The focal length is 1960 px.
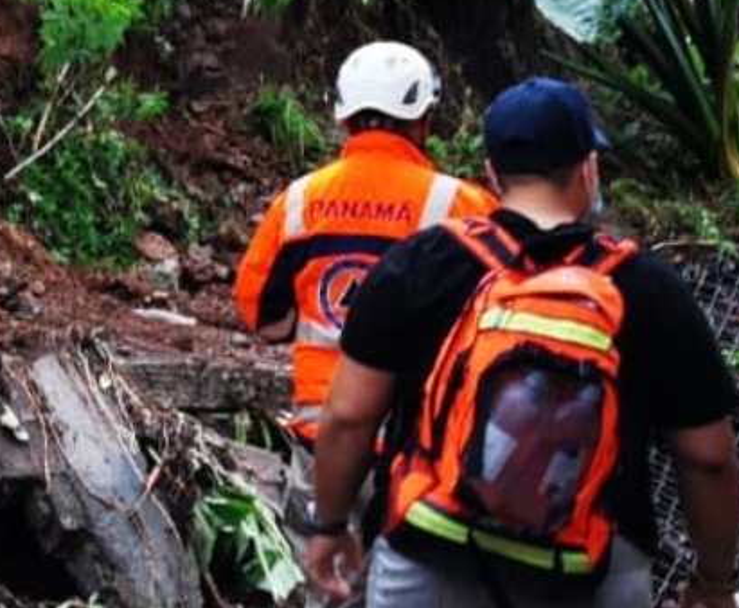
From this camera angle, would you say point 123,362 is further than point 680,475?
Yes

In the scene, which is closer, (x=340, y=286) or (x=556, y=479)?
(x=556, y=479)

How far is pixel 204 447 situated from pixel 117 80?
132 inches

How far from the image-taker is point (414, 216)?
4121mm

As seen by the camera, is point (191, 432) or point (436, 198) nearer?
point (436, 198)

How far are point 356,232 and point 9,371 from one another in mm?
1873

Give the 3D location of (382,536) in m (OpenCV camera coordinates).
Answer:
(0.02, 0.39, 3.24)

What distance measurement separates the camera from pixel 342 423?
329 cm

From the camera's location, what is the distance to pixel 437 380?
10.1 ft

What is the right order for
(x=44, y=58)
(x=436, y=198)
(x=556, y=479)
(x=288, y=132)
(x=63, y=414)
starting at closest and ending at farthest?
1. (x=556, y=479)
2. (x=436, y=198)
3. (x=63, y=414)
4. (x=44, y=58)
5. (x=288, y=132)

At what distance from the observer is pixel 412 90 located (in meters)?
4.13

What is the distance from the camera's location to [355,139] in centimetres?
417

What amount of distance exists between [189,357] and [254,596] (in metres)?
1.13

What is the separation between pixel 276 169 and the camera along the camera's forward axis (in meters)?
9.61

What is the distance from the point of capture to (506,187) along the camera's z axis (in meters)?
3.26

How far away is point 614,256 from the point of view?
122 inches

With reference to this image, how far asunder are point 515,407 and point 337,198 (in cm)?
130

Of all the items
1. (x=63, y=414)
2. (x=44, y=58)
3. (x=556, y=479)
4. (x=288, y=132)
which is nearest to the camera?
(x=556, y=479)

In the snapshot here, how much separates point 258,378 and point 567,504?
12.7ft

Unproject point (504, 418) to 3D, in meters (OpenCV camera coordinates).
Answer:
(0.20, 0.17, 2.96)

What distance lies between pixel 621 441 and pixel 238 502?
3.00 m

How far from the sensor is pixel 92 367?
19.7 ft

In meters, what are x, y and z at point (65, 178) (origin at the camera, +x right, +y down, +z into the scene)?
(-1.31, -0.54, 8.46)
